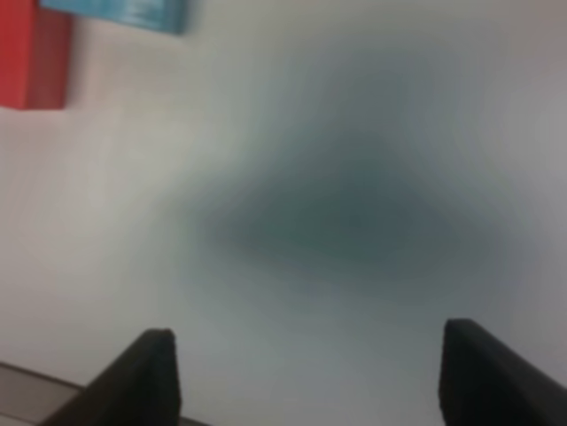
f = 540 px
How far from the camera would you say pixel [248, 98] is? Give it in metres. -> Maybe 0.238 m.
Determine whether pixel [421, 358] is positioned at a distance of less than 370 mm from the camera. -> Yes
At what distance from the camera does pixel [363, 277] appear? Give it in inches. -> Its depth is about 10.0 in.
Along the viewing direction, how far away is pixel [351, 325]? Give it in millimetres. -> Its depth is about 258 mm.
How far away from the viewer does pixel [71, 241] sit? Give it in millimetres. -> About 245 mm from the camera.
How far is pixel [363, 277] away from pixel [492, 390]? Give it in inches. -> They're about 6.2 in apart.
